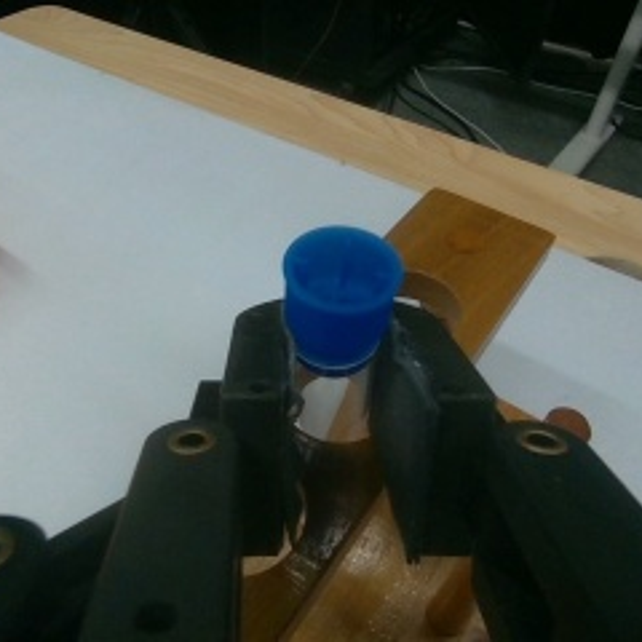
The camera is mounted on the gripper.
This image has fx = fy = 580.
Ignore everything else; how wide is the blue cap near x=341, y=260? Measure in cm. Answer: 1.4
